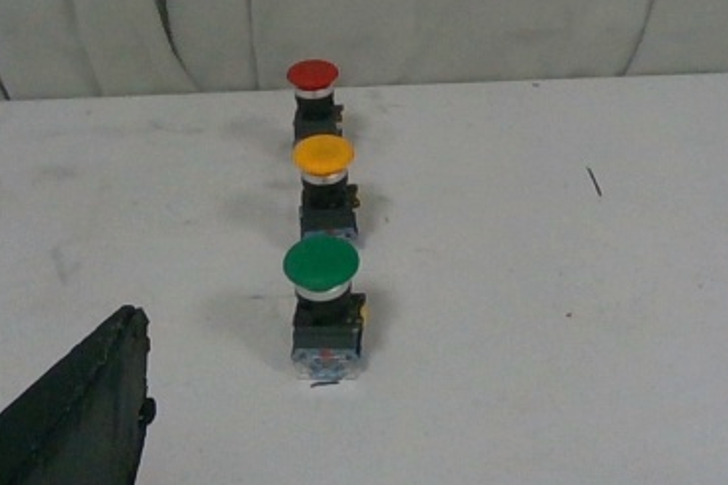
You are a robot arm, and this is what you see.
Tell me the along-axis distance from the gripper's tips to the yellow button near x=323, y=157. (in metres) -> 0.335m
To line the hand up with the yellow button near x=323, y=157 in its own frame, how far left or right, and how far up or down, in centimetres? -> Left: 4.1cm and down: 18.5cm
